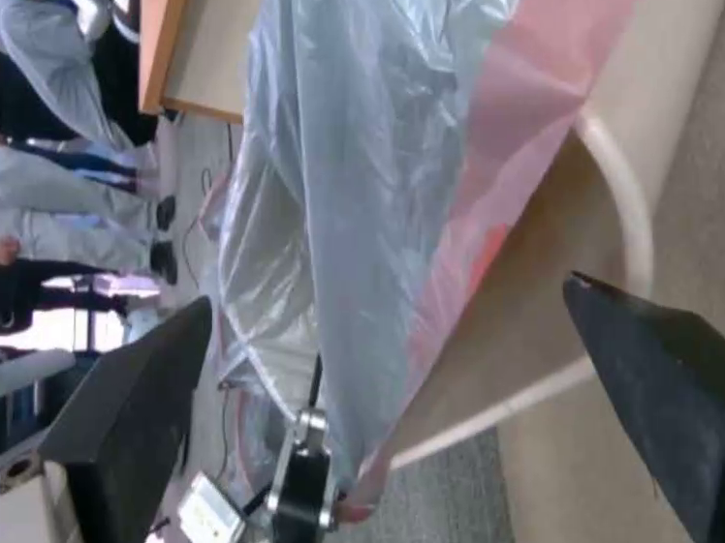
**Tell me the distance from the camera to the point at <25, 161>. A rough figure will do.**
It's about 2001 millimeters away.

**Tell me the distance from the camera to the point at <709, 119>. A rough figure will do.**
It's about 434 millimeters away.

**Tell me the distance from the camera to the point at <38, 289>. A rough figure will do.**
It's about 2114 millimeters away.

